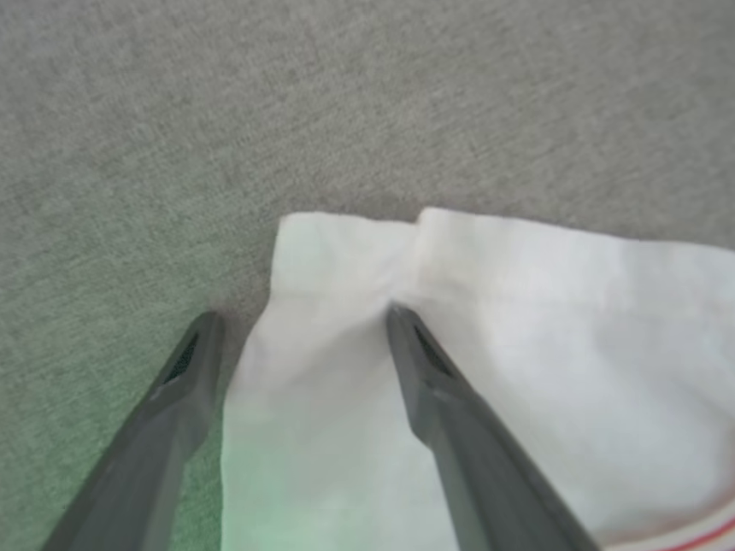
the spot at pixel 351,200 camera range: 0.100 m
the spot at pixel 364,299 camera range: 0.101 m
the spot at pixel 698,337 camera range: 0.116 m
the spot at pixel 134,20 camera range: 0.088 m
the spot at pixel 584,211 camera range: 0.113 m
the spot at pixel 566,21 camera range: 0.110 m
